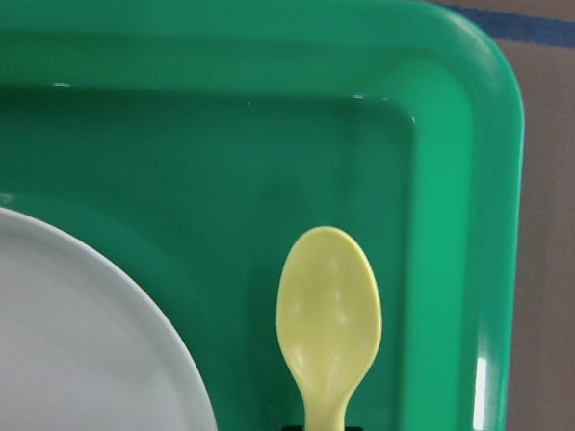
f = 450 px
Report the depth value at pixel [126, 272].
About 16.5 centimetres from the camera.
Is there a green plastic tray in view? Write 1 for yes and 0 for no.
1
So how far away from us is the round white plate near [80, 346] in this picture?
Around 16.0 centimetres.
